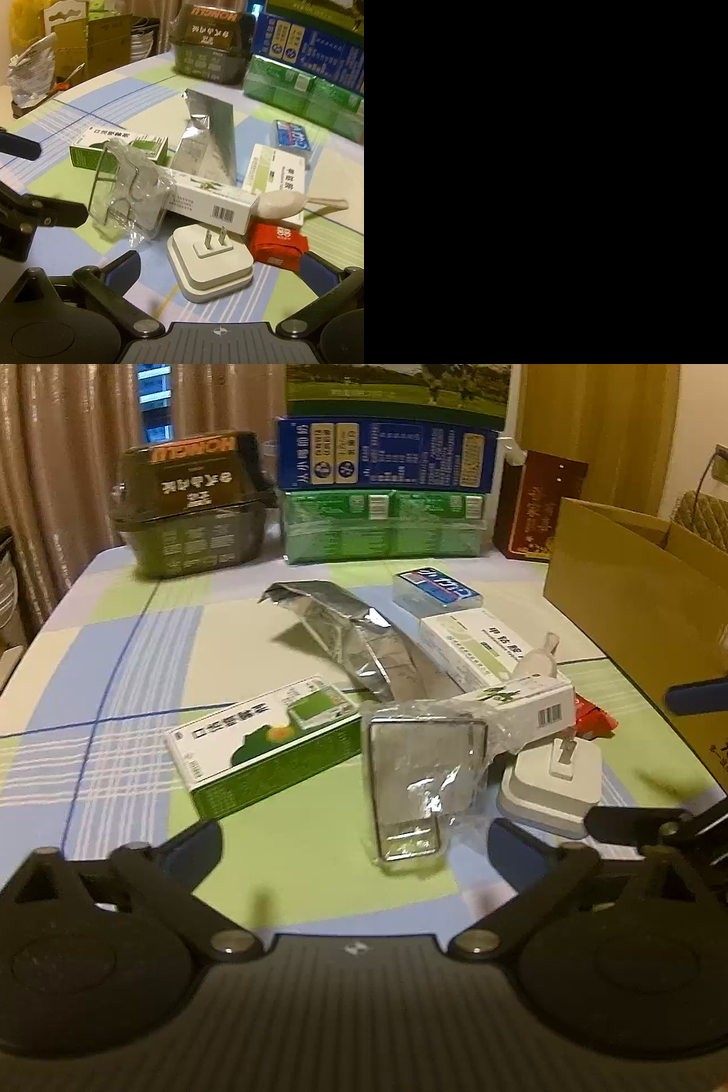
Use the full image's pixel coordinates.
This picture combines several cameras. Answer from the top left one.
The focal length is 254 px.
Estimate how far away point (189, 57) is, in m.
0.50
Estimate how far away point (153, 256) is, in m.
0.22
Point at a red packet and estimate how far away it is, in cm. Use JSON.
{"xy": [276, 242], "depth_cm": 22.4}
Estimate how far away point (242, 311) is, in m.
0.19
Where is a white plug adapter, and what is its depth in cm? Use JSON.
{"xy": [210, 259], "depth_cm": 19.3}
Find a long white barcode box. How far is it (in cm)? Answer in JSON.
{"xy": [214, 202], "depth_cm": 20.5}
